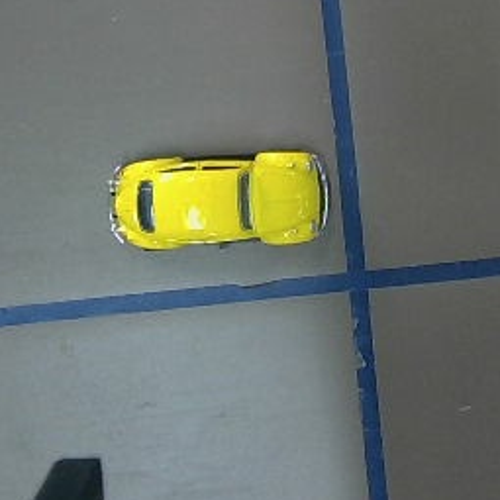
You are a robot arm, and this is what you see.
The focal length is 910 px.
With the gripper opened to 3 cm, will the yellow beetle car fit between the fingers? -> No.
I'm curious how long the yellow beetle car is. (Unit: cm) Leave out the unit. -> 11.4
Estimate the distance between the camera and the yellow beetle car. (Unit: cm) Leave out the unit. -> 46.5
